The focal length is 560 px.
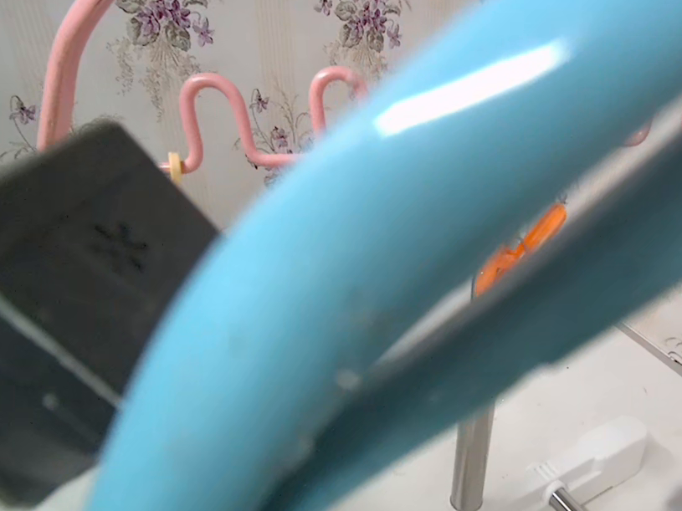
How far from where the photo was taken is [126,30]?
0.692 meters

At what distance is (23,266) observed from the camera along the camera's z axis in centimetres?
6.7

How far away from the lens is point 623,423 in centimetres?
44.6

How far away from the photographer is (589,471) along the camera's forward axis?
422mm

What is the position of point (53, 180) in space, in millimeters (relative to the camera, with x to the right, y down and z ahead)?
(-30, -7, 73)

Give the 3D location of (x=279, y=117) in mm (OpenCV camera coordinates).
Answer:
(-65, -156, 777)

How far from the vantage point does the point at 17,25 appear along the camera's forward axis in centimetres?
66.2

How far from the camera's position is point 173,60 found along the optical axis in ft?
2.346

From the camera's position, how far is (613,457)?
0.424 meters

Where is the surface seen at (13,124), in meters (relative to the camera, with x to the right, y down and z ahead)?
(-0.315, -0.114, 0.690)

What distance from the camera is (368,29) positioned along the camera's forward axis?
2.538ft

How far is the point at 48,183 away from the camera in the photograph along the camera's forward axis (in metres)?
0.072
